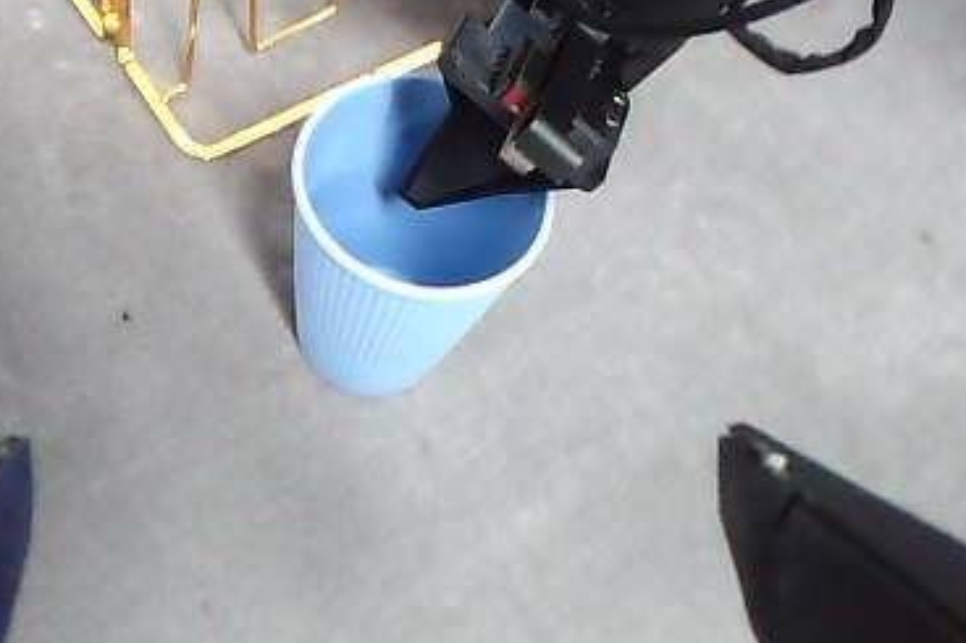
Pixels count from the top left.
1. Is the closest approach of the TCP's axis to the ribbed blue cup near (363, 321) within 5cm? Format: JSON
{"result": false}
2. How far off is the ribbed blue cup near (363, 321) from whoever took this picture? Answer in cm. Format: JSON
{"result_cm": 38.8}
